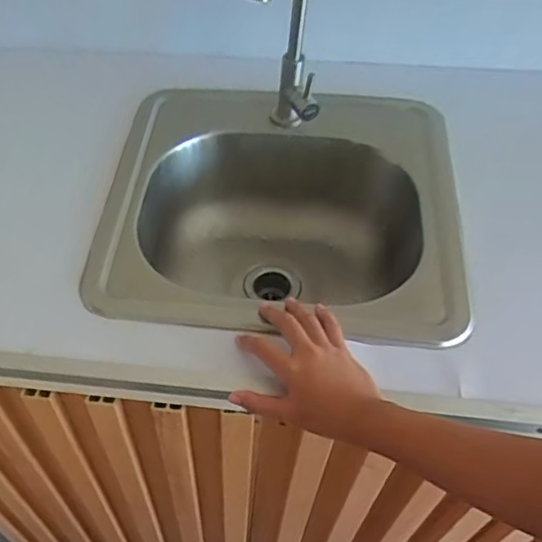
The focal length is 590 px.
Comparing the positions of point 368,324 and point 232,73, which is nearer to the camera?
point 368,324

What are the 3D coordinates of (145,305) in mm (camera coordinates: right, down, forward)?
(-122, 33, 552)

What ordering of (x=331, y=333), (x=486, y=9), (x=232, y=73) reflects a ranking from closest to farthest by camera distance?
(x=331, y=333) < (x=486, y=9) < (x=232, y=73)

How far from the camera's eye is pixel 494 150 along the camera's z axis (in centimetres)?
96.7

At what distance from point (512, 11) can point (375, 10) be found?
159 mm

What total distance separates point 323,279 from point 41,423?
1.314 ft

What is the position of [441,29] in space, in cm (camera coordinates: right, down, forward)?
(20.5, -29.6, 79.9)

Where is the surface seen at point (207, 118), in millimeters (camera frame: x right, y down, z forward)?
(-89, -201, 801)

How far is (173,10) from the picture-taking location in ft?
2.543

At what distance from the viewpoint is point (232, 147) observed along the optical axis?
73.6 centimetres

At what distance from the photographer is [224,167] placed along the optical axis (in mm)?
745

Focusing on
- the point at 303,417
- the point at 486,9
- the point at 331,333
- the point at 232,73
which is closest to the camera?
the point at 303,417

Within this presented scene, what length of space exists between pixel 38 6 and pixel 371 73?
0.472 metres

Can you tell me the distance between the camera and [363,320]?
1.852ft

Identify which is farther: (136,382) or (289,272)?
(289,272)

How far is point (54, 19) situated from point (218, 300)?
53.2cm

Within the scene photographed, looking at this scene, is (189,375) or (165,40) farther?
(165,40)

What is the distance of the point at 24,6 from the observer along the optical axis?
2.683 ft

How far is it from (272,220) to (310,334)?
0.312 metres

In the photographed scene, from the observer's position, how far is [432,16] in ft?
2.576

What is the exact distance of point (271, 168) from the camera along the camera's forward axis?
760 millimetres

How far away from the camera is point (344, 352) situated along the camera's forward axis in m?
0.512

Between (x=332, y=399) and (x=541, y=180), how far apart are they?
27.26 inches
